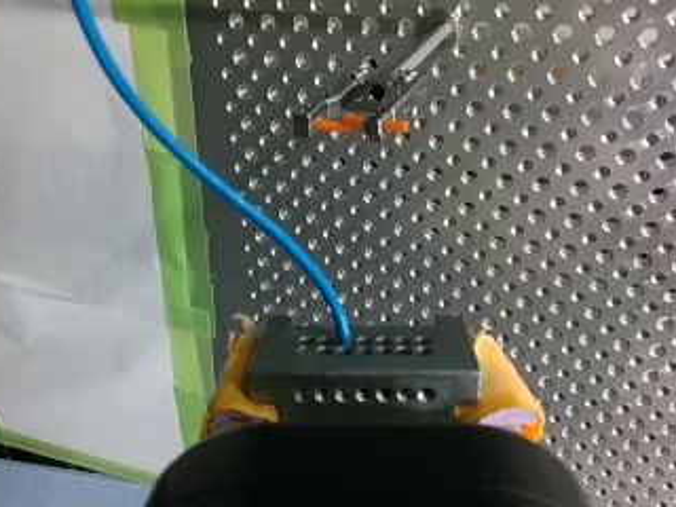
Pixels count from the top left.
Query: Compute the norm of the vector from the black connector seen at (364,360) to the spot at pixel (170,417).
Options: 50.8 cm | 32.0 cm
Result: 50.8 cm
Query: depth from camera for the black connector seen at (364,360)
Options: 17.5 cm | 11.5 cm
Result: 11.5 cm
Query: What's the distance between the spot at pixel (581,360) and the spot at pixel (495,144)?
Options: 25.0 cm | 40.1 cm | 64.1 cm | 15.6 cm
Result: 15.6 cm
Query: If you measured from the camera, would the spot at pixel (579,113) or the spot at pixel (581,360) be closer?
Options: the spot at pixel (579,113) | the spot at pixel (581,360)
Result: the spot at pixel (579,113)
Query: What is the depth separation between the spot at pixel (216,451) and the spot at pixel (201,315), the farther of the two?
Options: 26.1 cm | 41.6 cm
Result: 41.6 cm
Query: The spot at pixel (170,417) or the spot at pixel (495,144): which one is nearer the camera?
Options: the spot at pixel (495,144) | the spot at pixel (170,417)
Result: the spot at pixel (495,144)
